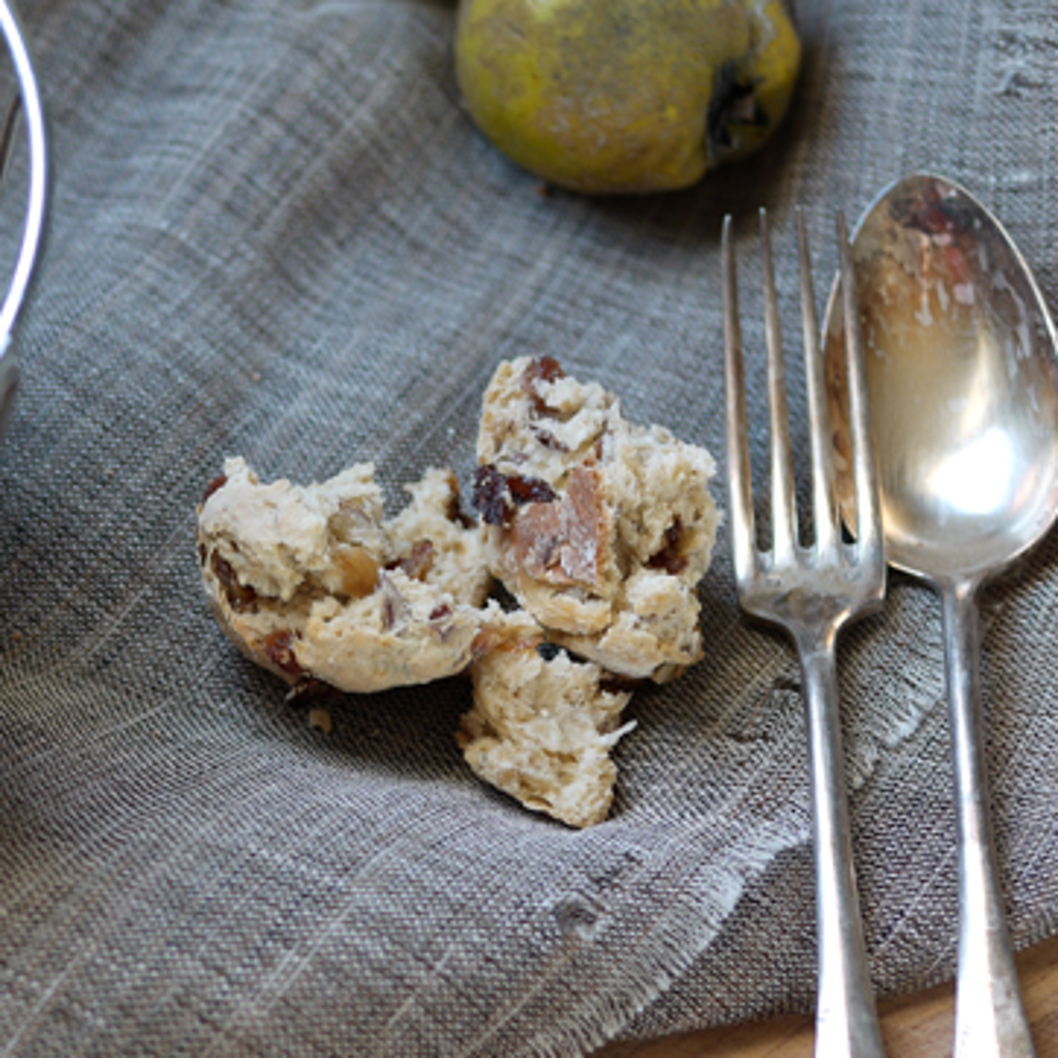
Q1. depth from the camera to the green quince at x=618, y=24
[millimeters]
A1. 589 mm from the camera.

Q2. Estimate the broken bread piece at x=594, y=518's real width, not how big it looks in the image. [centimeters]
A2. Roughly 4.2 cm.

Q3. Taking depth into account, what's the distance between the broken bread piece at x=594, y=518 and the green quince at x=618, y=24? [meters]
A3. I'd say 0.125 m.

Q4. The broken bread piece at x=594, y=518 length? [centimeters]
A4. around 6.1 cm

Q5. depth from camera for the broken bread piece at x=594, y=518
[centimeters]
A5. Roughly 51.1 cm from the viewpoint.

